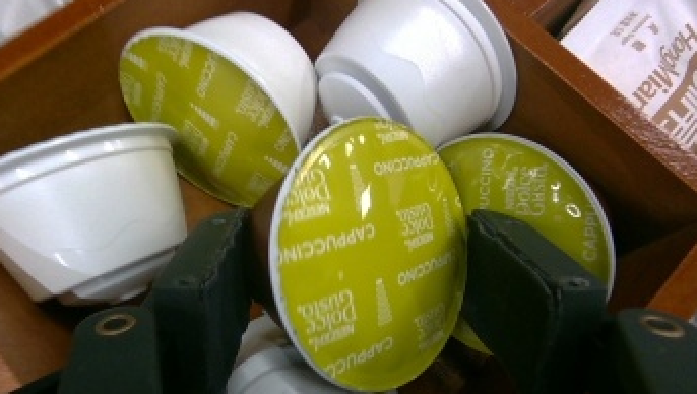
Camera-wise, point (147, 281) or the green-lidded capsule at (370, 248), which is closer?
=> green-lidded capsule at (370, 248)
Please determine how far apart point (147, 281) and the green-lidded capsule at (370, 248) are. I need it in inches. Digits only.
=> 2
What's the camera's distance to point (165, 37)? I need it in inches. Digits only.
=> 4
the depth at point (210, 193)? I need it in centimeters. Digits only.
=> 13
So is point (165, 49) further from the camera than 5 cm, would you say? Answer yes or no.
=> yes
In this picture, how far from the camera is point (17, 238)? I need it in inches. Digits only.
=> 3
